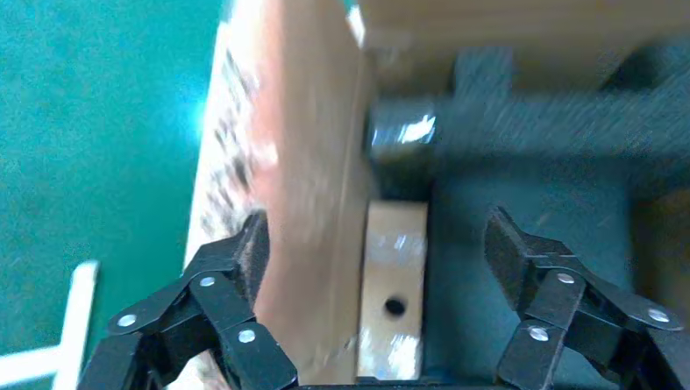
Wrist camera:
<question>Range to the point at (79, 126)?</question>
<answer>roughly 0.34 metres</answer>
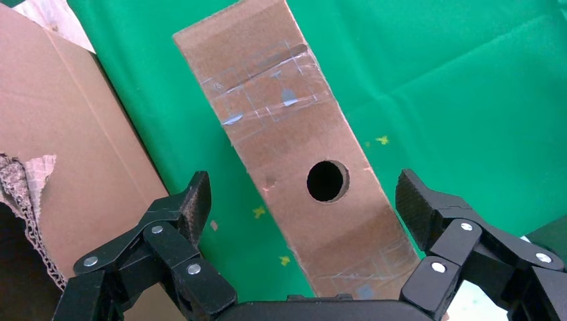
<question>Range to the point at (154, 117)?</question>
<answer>roughly 0.35 metres</answer>
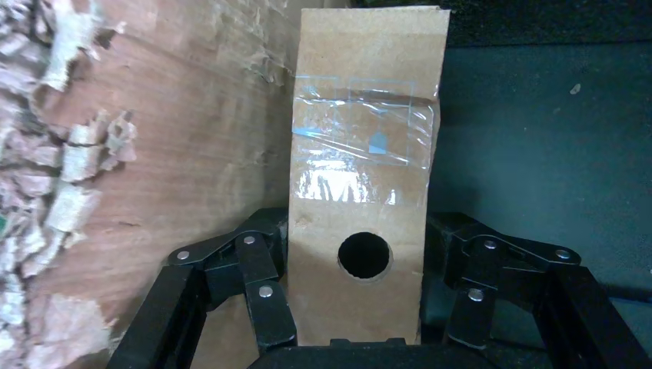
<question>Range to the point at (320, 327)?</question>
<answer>roughly 0.13 metres</answer>
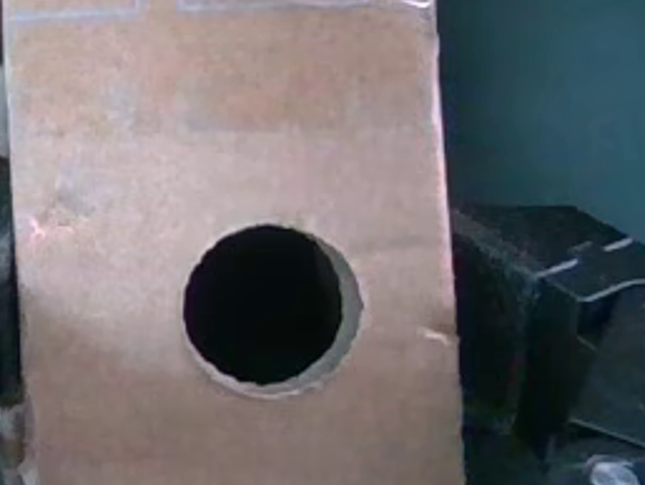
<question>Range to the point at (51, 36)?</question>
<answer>roughly 0.13 metres</answer>
